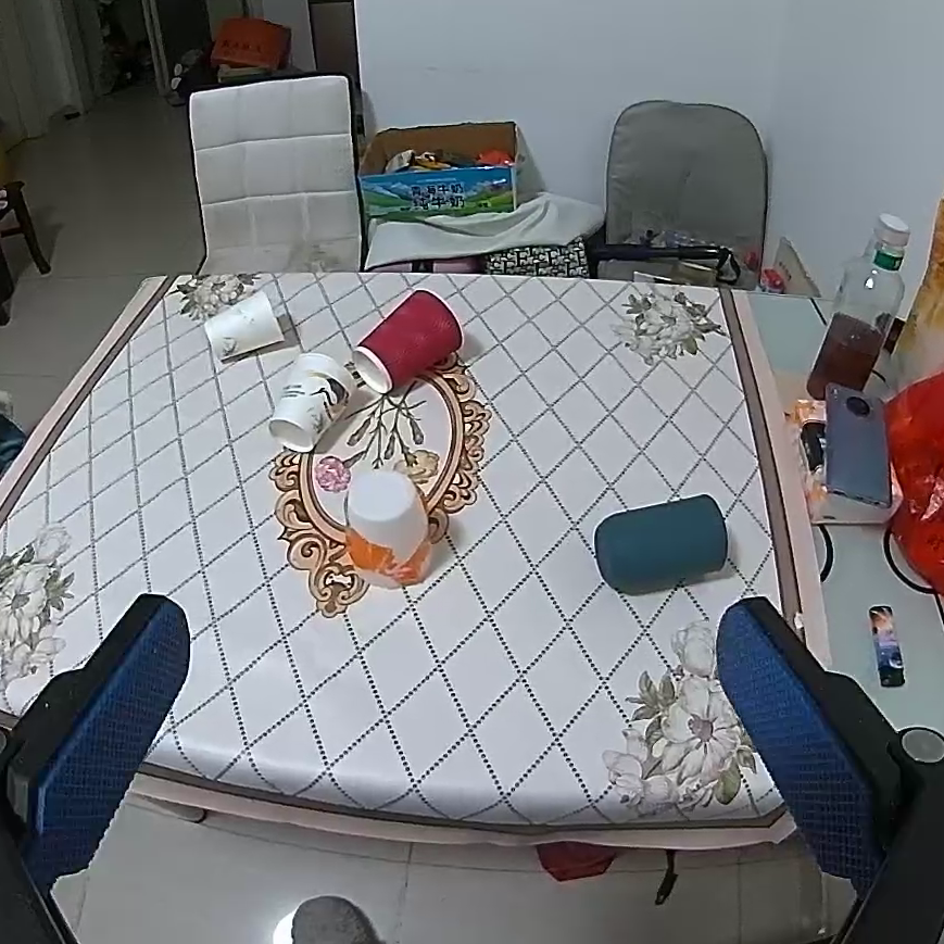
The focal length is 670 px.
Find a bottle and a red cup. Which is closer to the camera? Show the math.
Bottle: at (857, 317), depth ≈ 66.5 cm
Red cup: at (407, 338), depth ≈ 80.1 cm
Compare the depths: 66.5 < 80.1
Closer: bottle
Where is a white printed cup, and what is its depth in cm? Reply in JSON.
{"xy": [307, 400], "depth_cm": 76.7}
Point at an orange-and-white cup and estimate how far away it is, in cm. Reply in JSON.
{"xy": [387, 527], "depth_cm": 62.8}
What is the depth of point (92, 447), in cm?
77.6
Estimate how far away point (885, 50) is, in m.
0.813
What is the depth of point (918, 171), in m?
0.790
